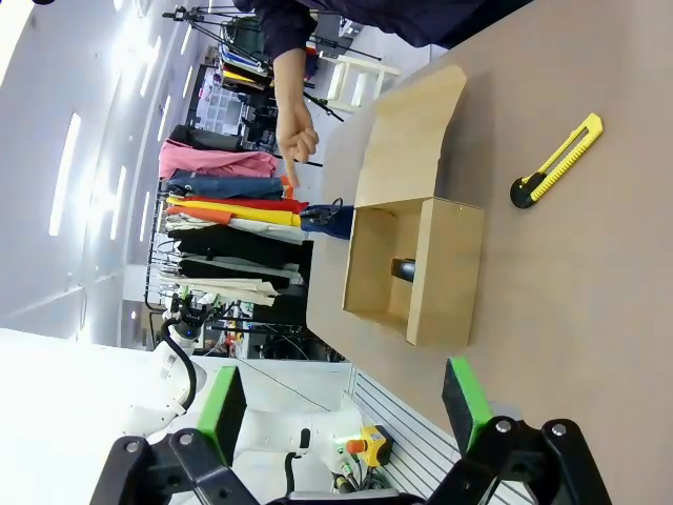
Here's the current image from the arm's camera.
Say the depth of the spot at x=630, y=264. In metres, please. 0.27 m
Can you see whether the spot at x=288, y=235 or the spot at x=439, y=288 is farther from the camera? The spot at x=288, y=235
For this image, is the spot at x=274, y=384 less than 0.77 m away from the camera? No
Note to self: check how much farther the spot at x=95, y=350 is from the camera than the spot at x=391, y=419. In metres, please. 0.88 m
